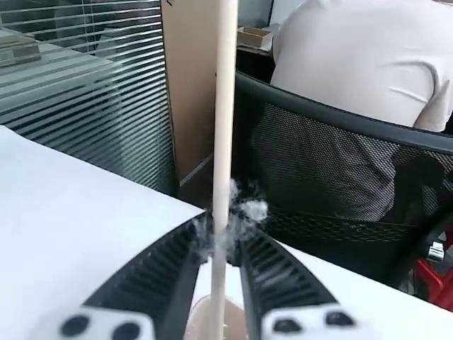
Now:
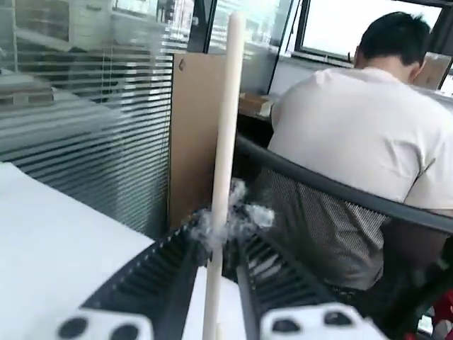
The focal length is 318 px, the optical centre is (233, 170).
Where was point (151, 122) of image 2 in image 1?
[146, 68]
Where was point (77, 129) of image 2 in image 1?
[69, 83]
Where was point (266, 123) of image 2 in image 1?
[268, 57]
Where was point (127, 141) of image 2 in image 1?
[124, 91]
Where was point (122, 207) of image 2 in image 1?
[128, 160]
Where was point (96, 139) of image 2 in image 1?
[91, 91]
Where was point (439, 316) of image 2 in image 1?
[449, 242]
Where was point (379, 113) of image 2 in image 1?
[389, 33]
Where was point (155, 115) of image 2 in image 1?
[149, 60]
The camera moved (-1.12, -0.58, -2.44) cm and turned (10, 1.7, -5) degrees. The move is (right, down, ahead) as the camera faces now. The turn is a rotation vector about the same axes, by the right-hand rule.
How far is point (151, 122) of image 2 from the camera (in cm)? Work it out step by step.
In image 1: (146, 68)
Lens distortion: small
Without the rotation = (146, 68) rotated by (-10, -1.7, 5) degrees = (146, 119)
Parallax in x = 146 - 151 = -5 px, too small to triangulate
Depth by eye: about 113.6 cm
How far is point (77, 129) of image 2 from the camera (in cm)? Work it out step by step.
In image 1: (69, 83)
Lens distortion: small
Without the rotation = (69, 83) rotated by (-10, -1.7, 5) degrees = (69, 126)
Parallax in x = 69 - 77 = -8 px, too small to triangulate
Depth by eye: about 90.8 cm
